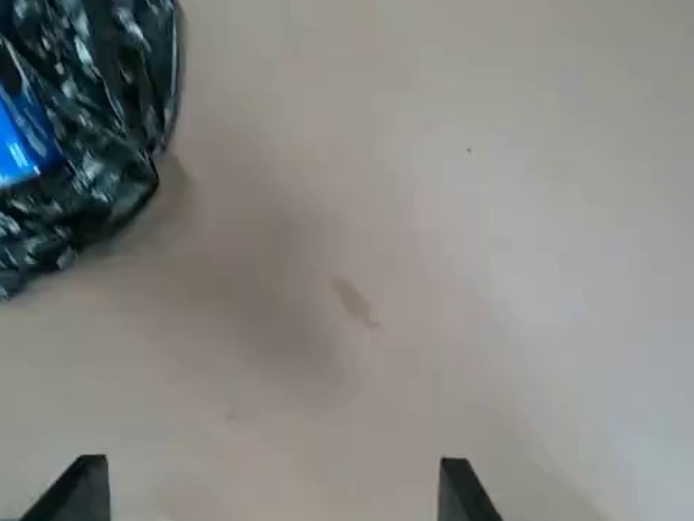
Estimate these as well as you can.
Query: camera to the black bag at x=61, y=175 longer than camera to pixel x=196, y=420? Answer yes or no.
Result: No
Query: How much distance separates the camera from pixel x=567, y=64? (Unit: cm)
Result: That's 52.8 centimetres.
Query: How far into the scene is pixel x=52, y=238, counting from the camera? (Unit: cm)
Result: Around 50.1 centimetres.
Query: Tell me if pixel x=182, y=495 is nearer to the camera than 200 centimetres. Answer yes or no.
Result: Yes
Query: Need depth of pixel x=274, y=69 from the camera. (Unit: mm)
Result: Roughly 501 millimetres from the viewpoint.
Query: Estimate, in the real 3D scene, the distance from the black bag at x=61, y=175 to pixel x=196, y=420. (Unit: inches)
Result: Around 12.6 inches.
